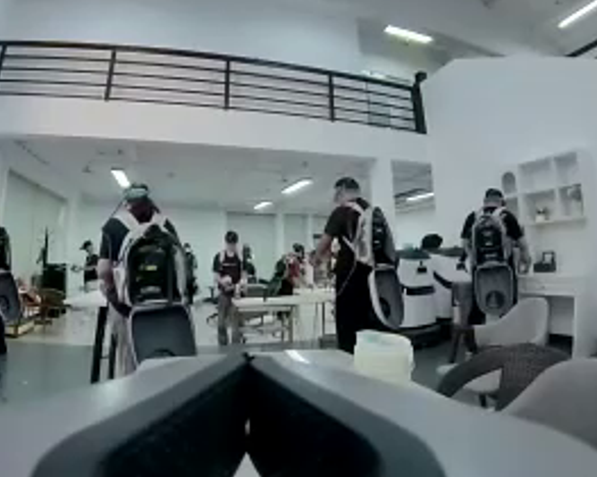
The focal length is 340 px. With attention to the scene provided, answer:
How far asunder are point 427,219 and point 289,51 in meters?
4.936

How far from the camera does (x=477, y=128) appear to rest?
12.916 feet

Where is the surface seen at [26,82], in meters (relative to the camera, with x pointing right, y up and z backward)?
(-3.389, 1.872, -3.205)

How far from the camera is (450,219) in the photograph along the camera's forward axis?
174.03 inches

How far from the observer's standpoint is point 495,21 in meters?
5.916

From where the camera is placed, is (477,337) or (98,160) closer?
(477,337)

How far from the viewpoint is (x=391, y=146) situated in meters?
4.680

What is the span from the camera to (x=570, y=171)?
2.879 m

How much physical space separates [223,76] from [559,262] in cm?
441.7

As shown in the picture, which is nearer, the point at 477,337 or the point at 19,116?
the point at 477,337

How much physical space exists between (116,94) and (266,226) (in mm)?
5029

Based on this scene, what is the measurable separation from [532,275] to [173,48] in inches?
195.39

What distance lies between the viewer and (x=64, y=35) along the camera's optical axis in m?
3.357

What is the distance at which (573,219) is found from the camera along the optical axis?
2.888 m

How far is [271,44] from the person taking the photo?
4.374 metres

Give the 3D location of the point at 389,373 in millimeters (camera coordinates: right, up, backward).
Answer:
(134, -199, -497)

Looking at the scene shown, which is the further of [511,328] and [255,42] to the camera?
[255,42]

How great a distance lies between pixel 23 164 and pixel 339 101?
5.191 metres

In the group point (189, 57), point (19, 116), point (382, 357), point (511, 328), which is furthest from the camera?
point (189, 57)

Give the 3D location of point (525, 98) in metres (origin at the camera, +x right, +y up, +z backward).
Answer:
(2.540, 1.440, -3.289)

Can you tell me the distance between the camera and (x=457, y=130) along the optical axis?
426.0 cm

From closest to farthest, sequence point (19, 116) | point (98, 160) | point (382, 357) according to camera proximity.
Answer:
point (382, 357) → point (19, 116) → point (98, 160)

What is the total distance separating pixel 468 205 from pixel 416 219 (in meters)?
3.747
